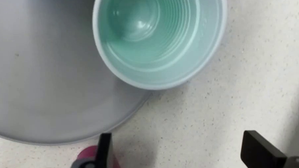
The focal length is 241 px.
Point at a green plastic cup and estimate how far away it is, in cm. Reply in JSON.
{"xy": [159, 57], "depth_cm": 22.0}
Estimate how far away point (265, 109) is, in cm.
37.2
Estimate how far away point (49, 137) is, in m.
0.30
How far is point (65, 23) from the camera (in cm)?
25.6
